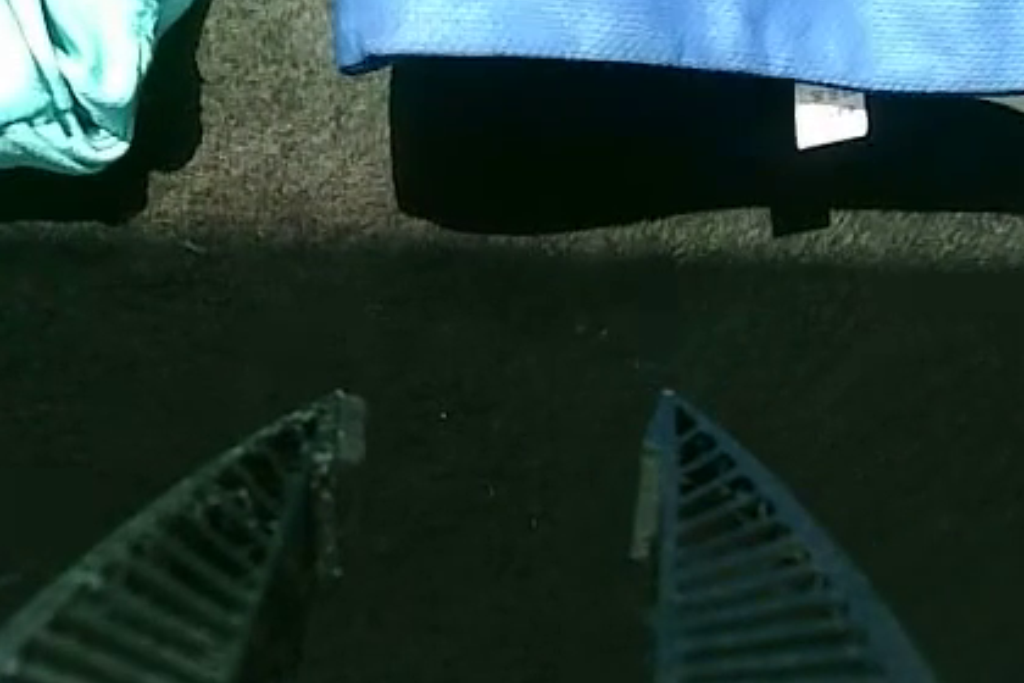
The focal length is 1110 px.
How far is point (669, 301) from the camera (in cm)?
25.1
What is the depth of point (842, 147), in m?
0.251
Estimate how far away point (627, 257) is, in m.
0.250
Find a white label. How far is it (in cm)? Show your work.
Pixel: (825, 118)
Edges: (793, 117), (869, 117)
Apparent span = 869 - 793 = 76 px
Physical span ≈ 1.5 cm
Depth = focal length * physical span / apparent span = 1110 * 1.5 / 76 = 21.9 cm
